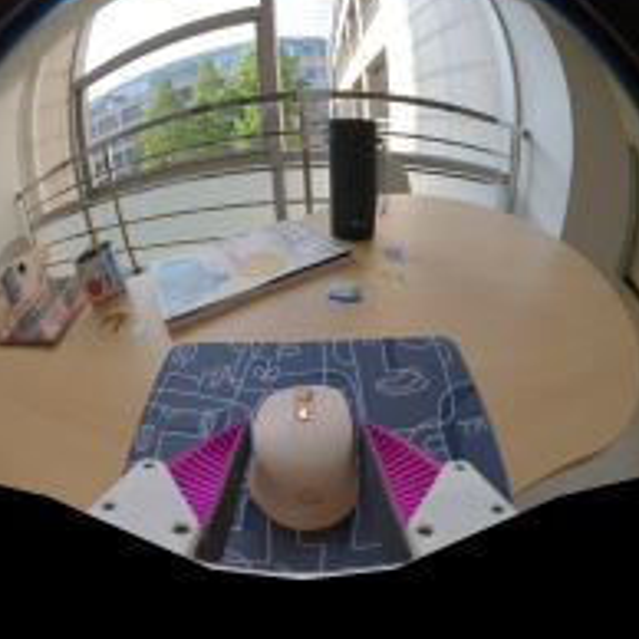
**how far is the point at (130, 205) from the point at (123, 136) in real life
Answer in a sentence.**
The direct distance between the point at (123, 136) and the point at (130, 205) works out to 519 mm.

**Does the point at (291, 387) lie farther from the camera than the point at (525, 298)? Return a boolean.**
False

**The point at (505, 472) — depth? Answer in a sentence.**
The distance from the camera to the point at (505, 472) is 168 mm.

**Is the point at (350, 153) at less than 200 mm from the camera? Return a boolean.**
False

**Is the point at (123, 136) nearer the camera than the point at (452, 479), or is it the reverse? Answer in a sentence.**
Weighing the point at (123, 136) against the point at (452, 479) for camera distance, the nearer is the point at (452, 479).

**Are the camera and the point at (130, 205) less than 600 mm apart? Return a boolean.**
False

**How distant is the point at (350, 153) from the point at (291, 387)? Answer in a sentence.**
The point at (291, 387) and the point at (350, 153) are 364 mm apart.

